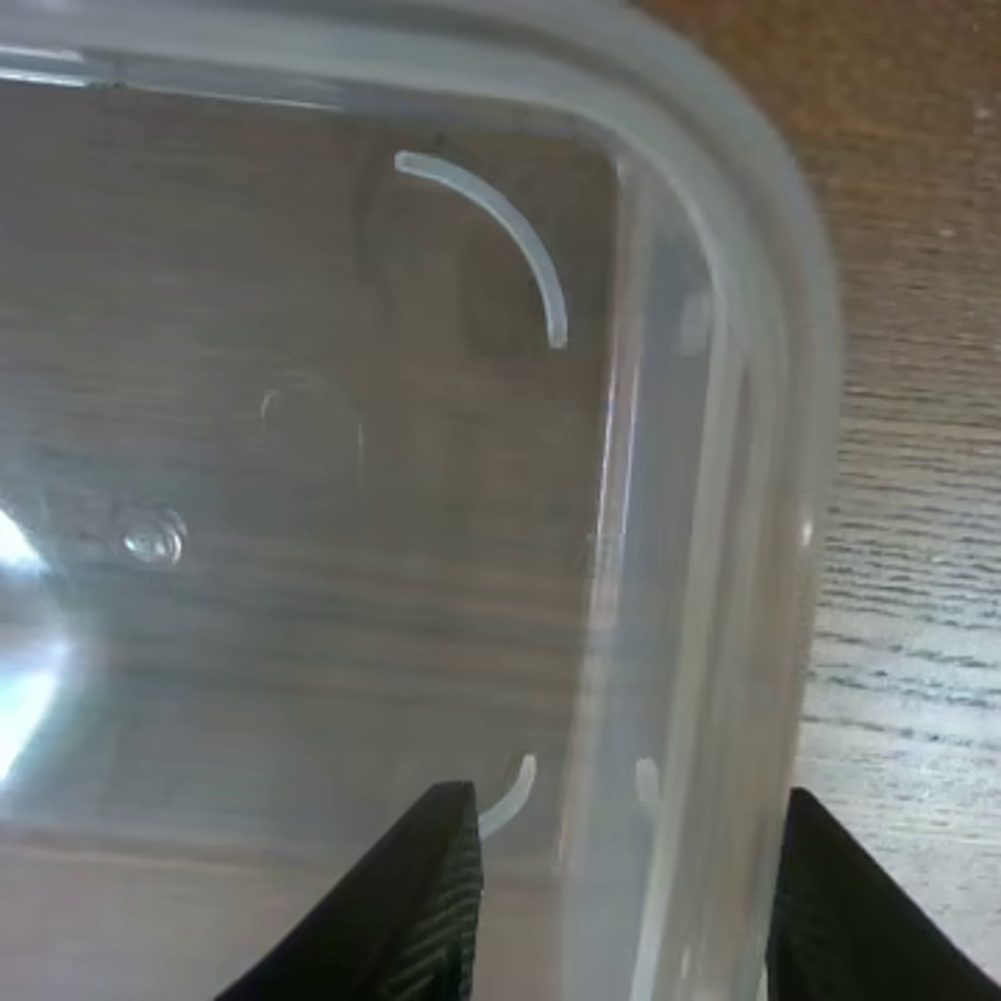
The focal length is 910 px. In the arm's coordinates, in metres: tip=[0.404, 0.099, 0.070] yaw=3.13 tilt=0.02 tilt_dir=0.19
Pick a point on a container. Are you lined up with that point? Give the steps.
Container: pixel (287, 318)
Going straight down, the gripper lands at: (618, 507)
Error right in the picture ≈ -0.056 m
Error up in the picture ≈ 0.035 m
Picture right, in the arm's axes = (cos(yaw), sin(yaw)) = (cos(3.13), sin(3.13)) = (-1.000, 0.012)
Picture up, in the arm's axes = (-sin(yaw), cos(yaw)) = (-0.012, -1.000)
Move = error right × picture right + error up × picture up = -0.056 × (-1.000, 0.012) + 0.035 × (-0.012, -1.000) = (0.056, -0.036) m
New position = tip + move = (0.404, 0.099) + (0.056, -0.036) = (0.460, 0.063) m
Distance to move = √(0.056² + (-0.036)²) = 0.067 m
Lined up (within 0.02 m)? 0.067 ≥ 0.02, so no
